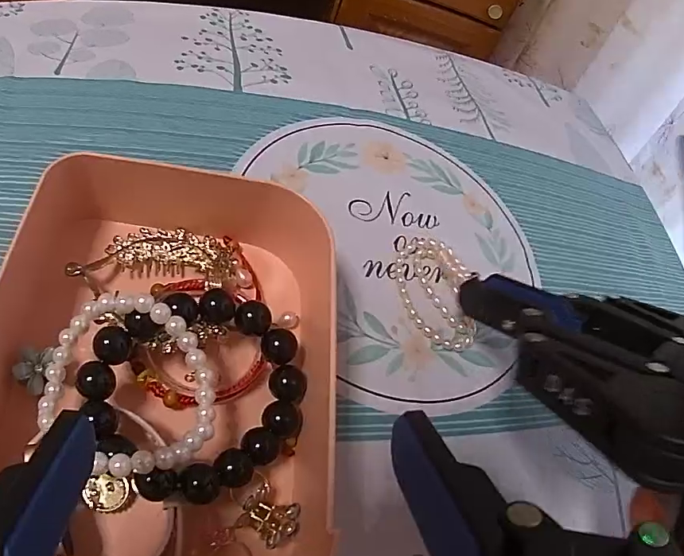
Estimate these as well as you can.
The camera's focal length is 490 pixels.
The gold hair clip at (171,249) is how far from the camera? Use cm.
Approx. 22.4 centimeters.
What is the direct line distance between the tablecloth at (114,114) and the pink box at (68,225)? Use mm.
Approx. 103 millimeters.
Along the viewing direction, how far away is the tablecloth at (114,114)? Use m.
Approx. 0.267 meters.
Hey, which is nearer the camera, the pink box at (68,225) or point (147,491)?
Point (147,491).
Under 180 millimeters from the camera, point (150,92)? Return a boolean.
False
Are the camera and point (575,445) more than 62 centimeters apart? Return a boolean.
False
